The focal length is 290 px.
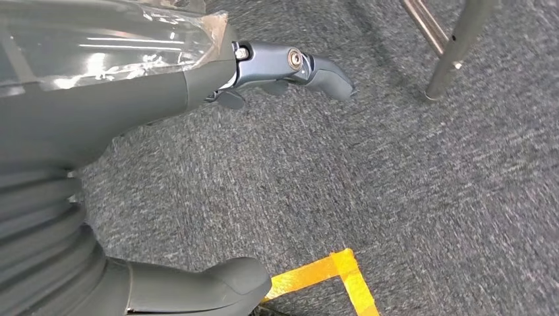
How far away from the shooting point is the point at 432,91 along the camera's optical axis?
1.903ft

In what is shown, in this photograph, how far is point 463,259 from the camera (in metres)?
0.498

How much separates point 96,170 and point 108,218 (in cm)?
13.7

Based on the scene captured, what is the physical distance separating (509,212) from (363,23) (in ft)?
1.627

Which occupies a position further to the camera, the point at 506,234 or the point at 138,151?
the point at 138,151

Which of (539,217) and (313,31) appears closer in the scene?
(539,217)

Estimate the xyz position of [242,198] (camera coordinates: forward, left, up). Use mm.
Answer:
(626, 82, -94)

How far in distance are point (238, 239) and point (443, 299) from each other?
39.6cm

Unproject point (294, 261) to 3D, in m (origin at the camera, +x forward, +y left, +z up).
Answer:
(0.565, -0.028, -0.211)

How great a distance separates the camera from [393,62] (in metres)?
0.625

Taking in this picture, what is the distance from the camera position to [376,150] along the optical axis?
58.4cm

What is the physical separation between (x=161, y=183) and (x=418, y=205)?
0.569m

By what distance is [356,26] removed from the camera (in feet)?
2.204

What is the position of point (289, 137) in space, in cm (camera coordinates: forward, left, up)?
(63.8, -2.2, 4.1)

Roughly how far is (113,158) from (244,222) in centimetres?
40.8

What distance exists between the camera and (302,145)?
625 mm

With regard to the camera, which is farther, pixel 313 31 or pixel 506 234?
pixel 313 31

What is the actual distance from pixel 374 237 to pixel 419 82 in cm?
33.8

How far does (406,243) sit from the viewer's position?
1.725 feet

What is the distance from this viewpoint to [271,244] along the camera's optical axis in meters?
0.585

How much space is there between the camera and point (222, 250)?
0.606 m
